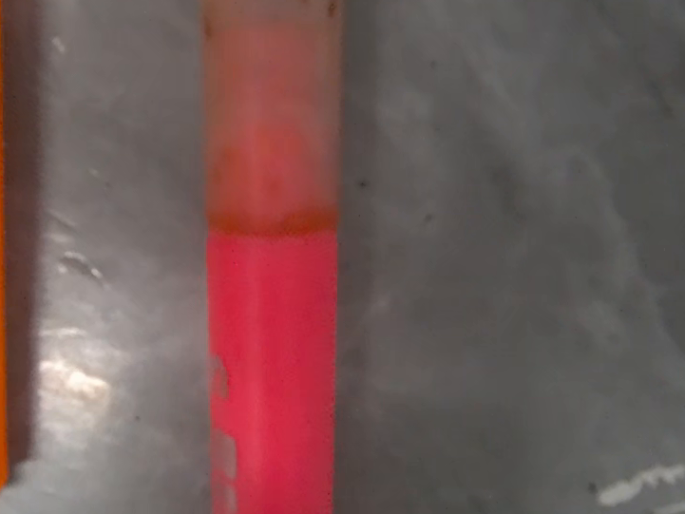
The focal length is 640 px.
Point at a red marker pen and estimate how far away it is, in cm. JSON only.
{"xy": [276, 67], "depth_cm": 6.6}
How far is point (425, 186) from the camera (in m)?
0.079
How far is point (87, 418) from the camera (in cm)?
8.7
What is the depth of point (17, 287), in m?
0.082
